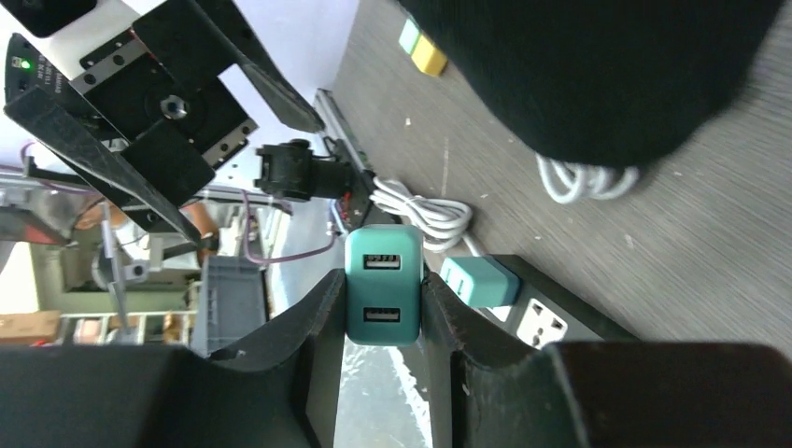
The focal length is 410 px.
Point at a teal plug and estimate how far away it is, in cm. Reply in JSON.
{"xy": [383, 256], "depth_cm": 13.3}
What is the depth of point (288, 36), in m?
0.79
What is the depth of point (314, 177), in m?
0.63
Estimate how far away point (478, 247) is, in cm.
39.1
